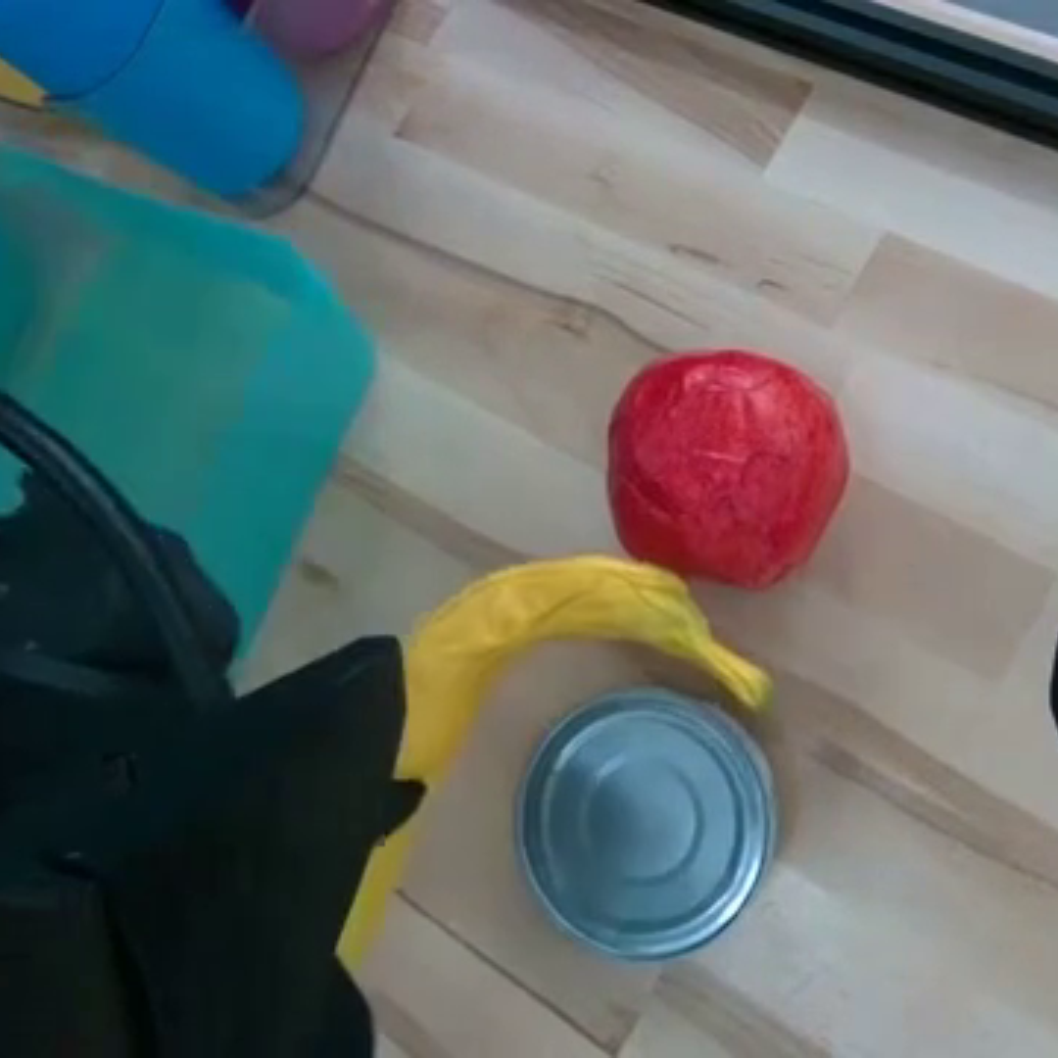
the red ball near (x=730, y=454) width, estimated (meters): 0.07
range to the can near (x=645, y=797) (meters): 0.31
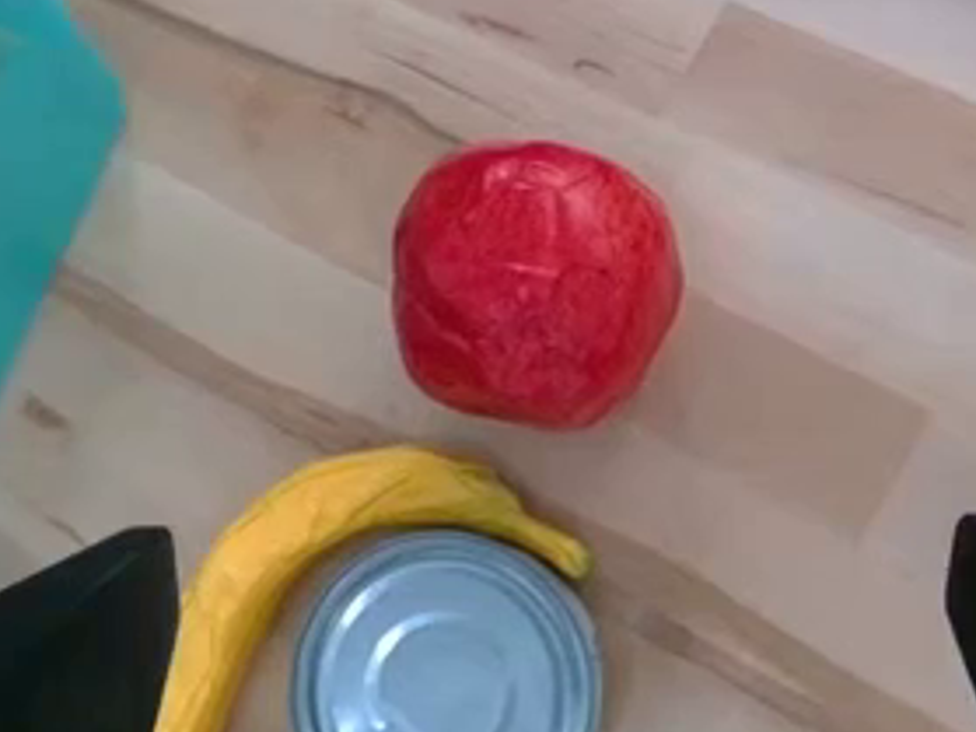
the red ball-shaped fruit near (x=540, y=274) width, estimated (meters): 0.07
range to the red ball-shaped fruit near (x=540, y=274) (meters): 0.28
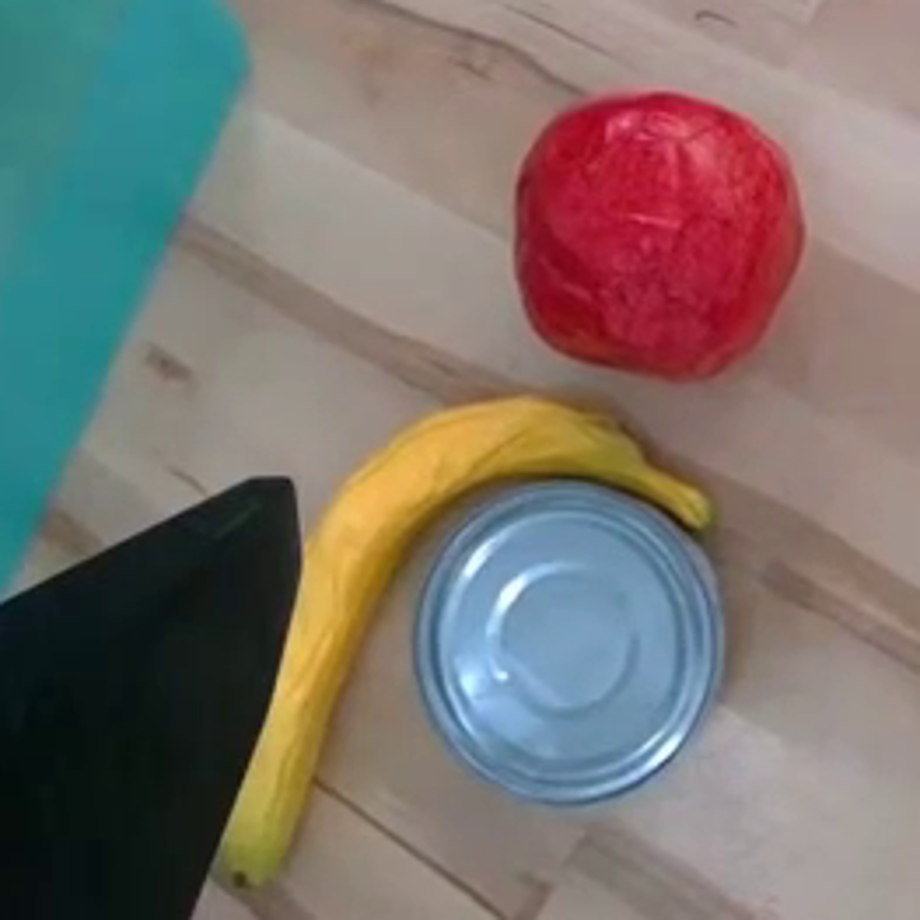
range to the red ball-shaped fruit near (x=662, y=229) (meters): 0.28
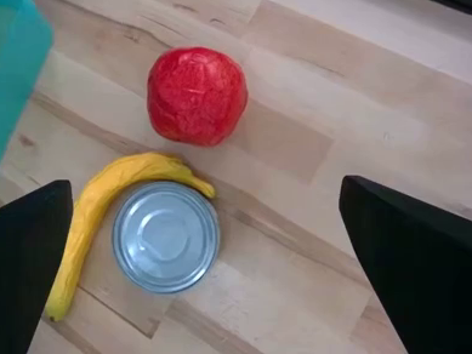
range to the can near (x=165, y=224) (meters): 0.31
